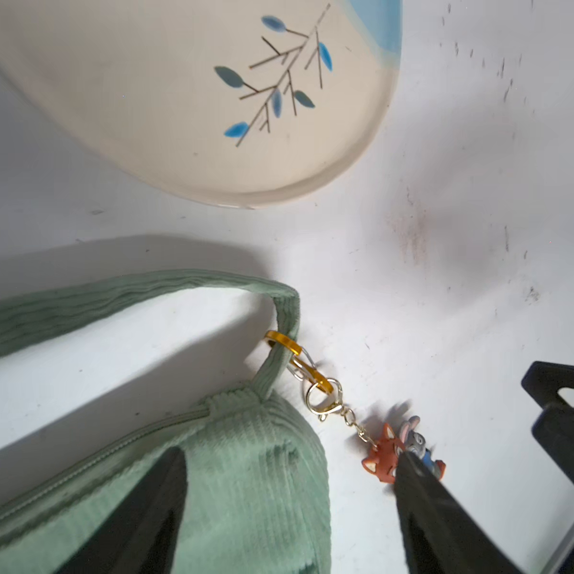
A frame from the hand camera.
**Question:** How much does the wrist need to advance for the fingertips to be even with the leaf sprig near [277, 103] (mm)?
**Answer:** 118 mm

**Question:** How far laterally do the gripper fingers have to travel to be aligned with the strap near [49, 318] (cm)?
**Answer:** left by 9.5 cm

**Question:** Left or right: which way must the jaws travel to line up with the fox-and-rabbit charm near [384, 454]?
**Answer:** right

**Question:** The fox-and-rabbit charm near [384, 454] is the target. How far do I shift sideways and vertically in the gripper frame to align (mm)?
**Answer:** right by 56 mm, down by 90 mm

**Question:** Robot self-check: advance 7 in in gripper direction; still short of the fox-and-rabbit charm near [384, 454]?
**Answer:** nope

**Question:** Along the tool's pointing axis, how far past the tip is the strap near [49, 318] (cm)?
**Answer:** 4.4 cm

